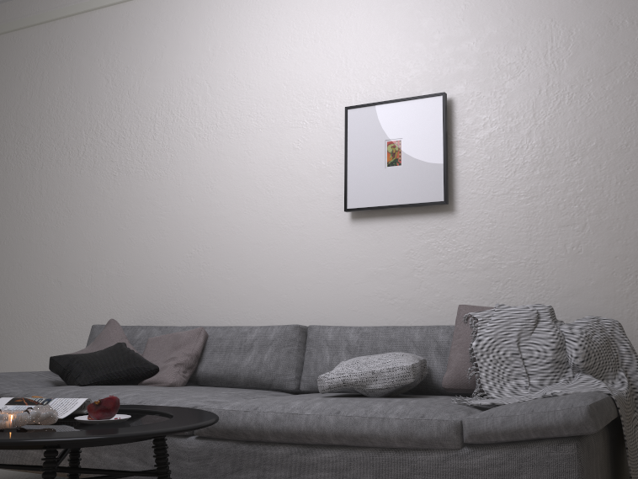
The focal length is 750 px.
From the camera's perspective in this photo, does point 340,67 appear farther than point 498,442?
Yes

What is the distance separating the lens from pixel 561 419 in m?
2.23

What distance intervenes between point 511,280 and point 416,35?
1404mm

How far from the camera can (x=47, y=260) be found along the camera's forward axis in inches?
202

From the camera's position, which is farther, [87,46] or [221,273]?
[87,46]

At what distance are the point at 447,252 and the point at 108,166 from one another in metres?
2.43

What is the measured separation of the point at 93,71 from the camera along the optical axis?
16.8ft

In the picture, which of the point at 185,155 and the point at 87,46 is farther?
the point at 87,46

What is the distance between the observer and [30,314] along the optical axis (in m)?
5.15

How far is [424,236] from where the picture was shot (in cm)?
378

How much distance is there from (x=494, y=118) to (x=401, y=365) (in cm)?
143

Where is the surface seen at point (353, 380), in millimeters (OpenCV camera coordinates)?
(139, 554, 2957)

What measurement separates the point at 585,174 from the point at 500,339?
0.96 m

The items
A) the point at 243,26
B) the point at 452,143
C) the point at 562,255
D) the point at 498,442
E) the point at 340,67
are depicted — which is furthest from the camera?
the point at 243,26

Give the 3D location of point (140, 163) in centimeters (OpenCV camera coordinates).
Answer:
(-113, -48, 481)

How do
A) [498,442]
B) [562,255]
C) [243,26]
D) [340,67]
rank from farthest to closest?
[243,26]
[340,67]
[562,255]
[498,442]

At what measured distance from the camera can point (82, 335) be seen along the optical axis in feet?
16.0

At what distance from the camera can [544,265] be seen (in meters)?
3.46

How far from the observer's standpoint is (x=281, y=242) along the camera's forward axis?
4210 millimetres

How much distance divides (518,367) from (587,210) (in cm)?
91

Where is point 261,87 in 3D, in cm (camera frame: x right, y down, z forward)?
(-34, -90, 441)

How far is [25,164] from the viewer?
17.6ft

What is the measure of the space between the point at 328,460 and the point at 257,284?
5.77 ft
